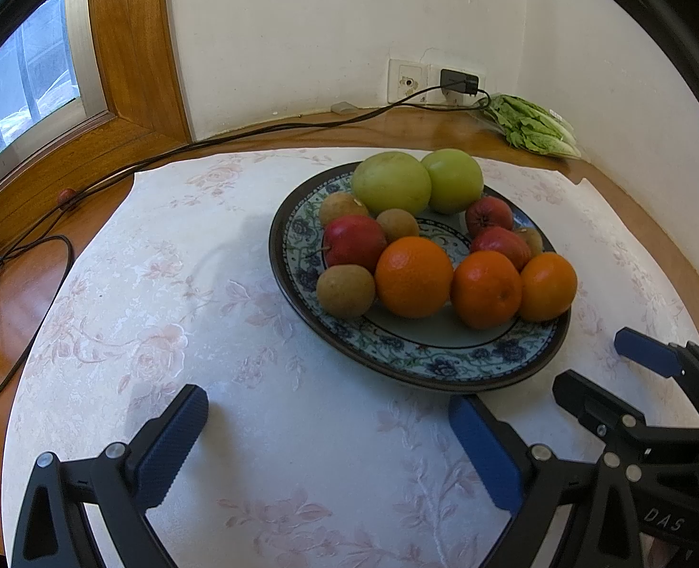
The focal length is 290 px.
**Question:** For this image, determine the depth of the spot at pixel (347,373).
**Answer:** 12 cm from the camera.

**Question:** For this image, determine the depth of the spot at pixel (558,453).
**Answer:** 9 cm from the camera.

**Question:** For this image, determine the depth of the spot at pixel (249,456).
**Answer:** 9 cm from the camera.

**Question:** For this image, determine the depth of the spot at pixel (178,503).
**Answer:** 7 cm from the camera.

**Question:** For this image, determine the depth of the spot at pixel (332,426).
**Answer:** 10 cm from the camera.

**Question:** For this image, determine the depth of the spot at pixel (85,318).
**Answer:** 12 cm from the camera.

